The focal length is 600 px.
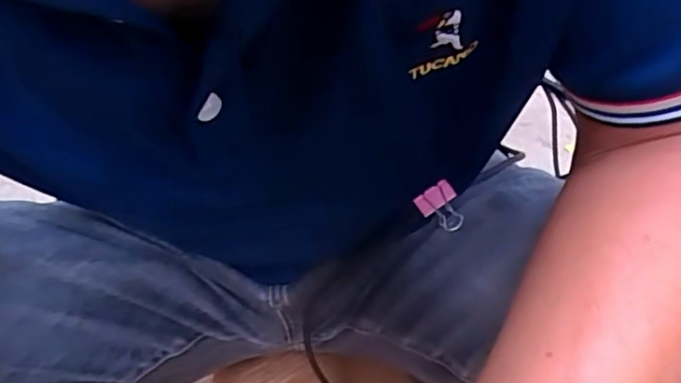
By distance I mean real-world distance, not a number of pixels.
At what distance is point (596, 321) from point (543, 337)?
1.9 centimetres

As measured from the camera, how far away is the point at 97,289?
1.349 feet

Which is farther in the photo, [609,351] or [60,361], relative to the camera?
[60,361]

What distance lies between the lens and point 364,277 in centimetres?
43.8

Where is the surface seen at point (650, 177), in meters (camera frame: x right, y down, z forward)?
(0.122, -0.006, 0.235)

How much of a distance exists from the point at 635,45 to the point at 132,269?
0.34 meters

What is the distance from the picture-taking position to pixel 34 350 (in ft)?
1.23

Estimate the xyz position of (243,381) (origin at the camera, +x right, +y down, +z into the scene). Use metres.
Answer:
(-0.093, 0.183, 0.574)

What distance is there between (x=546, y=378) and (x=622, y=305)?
38 mm

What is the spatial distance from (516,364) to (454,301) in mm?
180

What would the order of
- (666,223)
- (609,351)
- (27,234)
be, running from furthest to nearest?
(27,234), (666,223), (609,351)

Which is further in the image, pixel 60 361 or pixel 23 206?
pixel 23 206

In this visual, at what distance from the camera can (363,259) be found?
43.5 cm

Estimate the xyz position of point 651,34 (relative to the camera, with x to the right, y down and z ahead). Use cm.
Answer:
(11.1, -5.6, 21.3)

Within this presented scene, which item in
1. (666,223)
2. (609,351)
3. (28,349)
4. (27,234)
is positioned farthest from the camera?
(27,234)

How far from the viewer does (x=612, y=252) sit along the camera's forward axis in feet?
0.73

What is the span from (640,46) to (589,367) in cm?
11.6

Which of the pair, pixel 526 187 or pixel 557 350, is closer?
pixel 557 350

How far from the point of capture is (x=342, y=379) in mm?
550

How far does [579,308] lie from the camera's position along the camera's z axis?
0.21 m

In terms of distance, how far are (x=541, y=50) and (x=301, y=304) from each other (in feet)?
0.91

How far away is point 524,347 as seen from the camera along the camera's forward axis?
0.695 feet

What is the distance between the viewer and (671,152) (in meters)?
0.24
